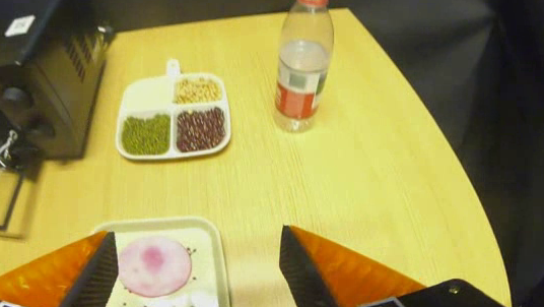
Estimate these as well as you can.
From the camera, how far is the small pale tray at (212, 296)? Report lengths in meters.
roughly 0.285 m

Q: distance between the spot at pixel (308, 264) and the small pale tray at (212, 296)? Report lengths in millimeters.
roughly 206 mm

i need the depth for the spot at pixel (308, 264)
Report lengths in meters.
roughly 0.123 m

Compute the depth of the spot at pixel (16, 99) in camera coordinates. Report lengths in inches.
roughly 9.7 in

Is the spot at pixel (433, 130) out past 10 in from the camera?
yes

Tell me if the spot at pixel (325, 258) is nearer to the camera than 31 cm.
yes

